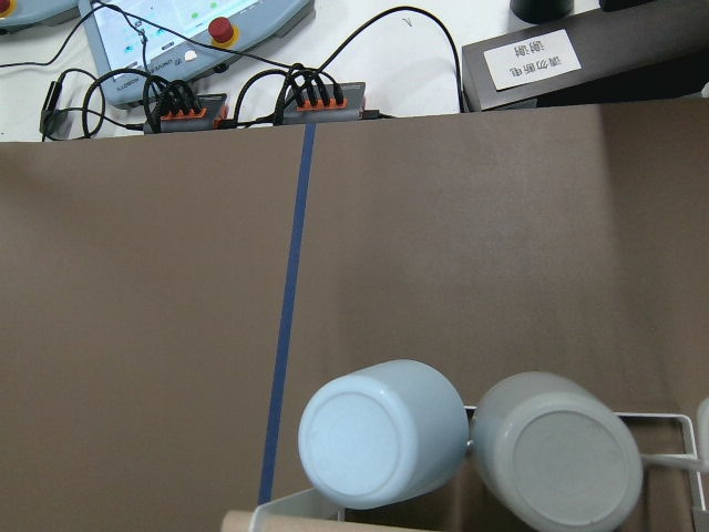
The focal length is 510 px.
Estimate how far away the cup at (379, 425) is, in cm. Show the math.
Real span: about 5.8 cm
Opposite edges: (363, 369), (402, 500)
Apparent span = sqrt((402 - 363)^2 + (500 - 369)^2) = 137 px
Distance = focal length * real span / apparent span = 510 * 5.8 / 137 = 21.6 cm
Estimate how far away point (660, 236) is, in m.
0.38
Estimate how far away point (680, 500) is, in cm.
32.5
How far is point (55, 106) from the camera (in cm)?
65.0
